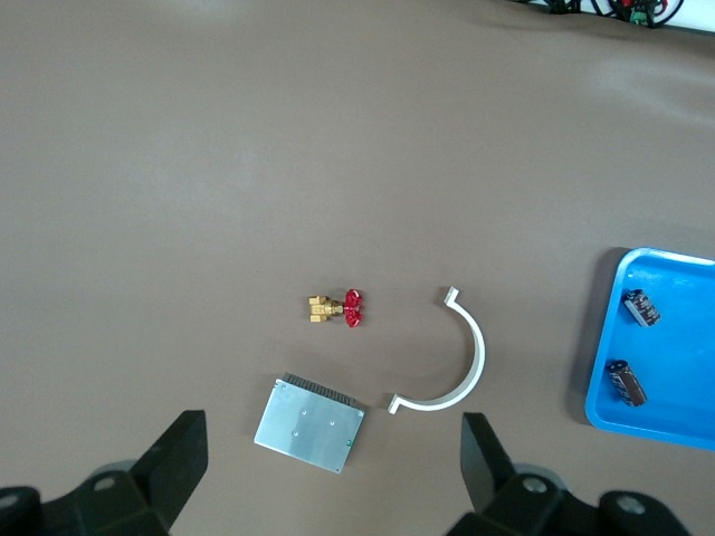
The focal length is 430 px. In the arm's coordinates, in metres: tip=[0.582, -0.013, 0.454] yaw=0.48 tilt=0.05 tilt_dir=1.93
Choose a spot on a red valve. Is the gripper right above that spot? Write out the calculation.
Red valve: pixel (353, 300)
Spot straight below the gripper: (352, 307)
Error right in the image ~ 0.002 m
Error up in the image ~ 0.008 m
Image right, in the arm's axes = (cos(yaw), sin(yaw)) = (cos(0.48), sin(0.48)) = (0.887, 0.462)
Image up, in the arm's axes = (-sin(yaw), cos(yaw)) = (-0.462, 0.887)
Move = error right * image right + error up * image up = 0.002 * (0.887, 0.462) + 0.008 * (-0.462, 0.887) = (-0.002, 0.008) m
Goal = tip + move = (0.582, -0.013) + (-0.002, 0.008) = (0.580, -0.005) m
Distance to move = sqrt((-0.002)**2 + 0.008**2) = 0.008 m
Lined up (within 0.02 m)? 0.008 < 0.02, so yes
